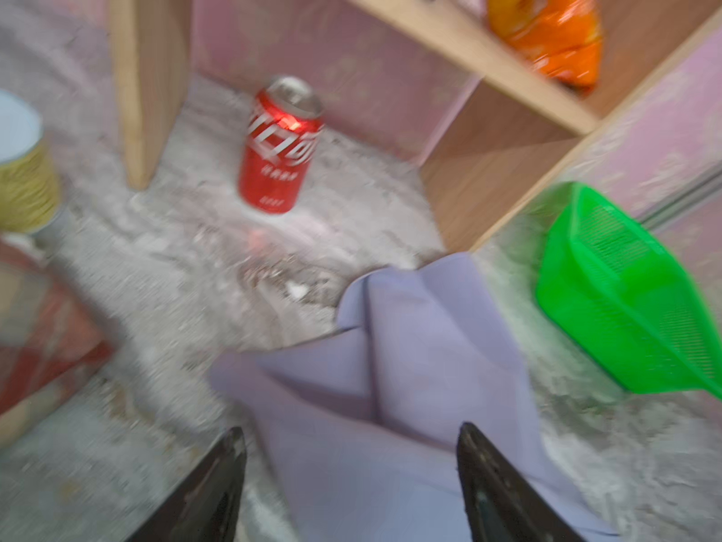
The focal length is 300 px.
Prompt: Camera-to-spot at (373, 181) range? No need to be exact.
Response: around 46 centimeters

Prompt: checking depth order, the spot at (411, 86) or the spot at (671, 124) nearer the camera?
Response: the spot at (411, 86)

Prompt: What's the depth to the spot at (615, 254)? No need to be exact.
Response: around 66 centimeters

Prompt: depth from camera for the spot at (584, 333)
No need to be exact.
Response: around 44 centimeters

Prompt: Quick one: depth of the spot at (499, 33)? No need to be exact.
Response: around 29 centimeters

